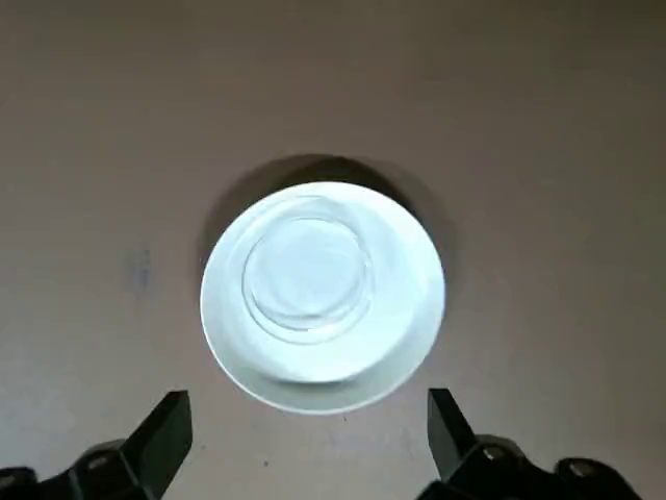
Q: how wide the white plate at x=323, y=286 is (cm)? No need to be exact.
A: That'd be about 19 cm.
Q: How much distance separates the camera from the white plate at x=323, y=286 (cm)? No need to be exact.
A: It's about 32 cm away.
